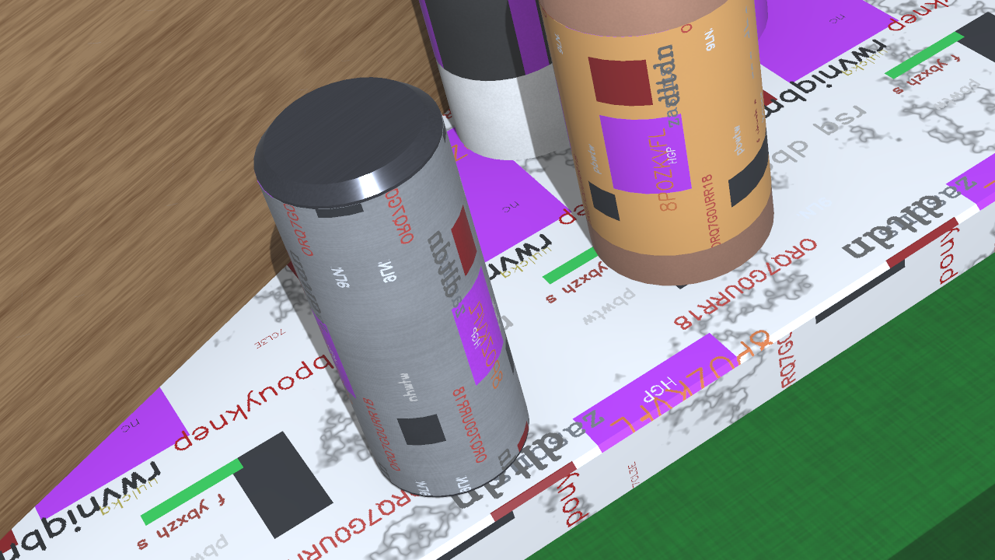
Prompt: How far off is point column 336, row 390 from whoever took this picture?
(A) 10.7 inches
(B) 20.0 inches
(C) 5.7 inches
Response: B

Prompt: is the camera less than 30 inches away from point column 570, row 218
(A) Yes
(B) No
Response: A

Prompt: i need the depth for the can at column 396, row 281
(A) 32.9 inches
(B) 15.5 inches
Response: B

Prompt: i need the depth for point column 394, row 259
(A) 15.3 inches
(B) 71.0 inches
(C) 33.0 inches
Response: A

Prompt: Which sits further from the lens, point column 20, row 209 or point column 288, row 353?
(A) point column 20, row 209
(B) point column 288, row 353
Response: B

